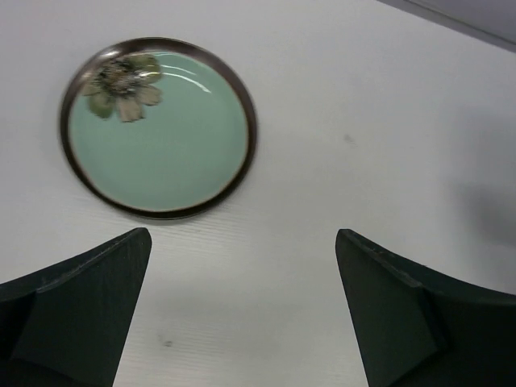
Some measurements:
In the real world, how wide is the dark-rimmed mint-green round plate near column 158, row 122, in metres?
0.22
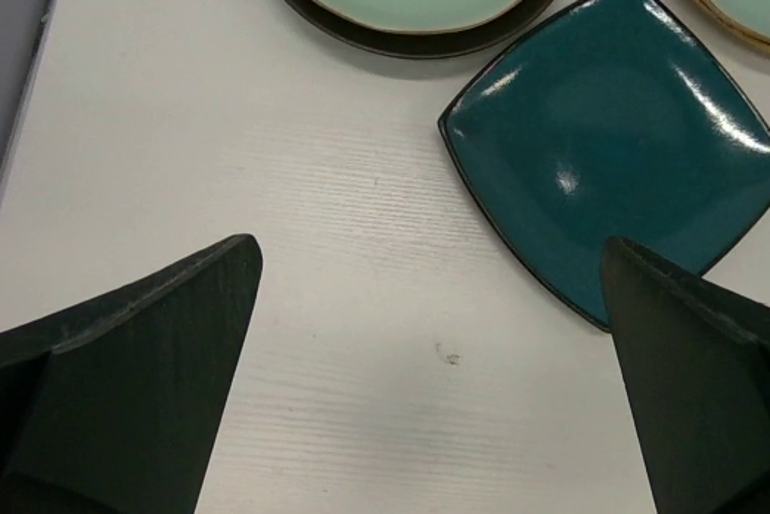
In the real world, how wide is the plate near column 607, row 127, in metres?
0.18
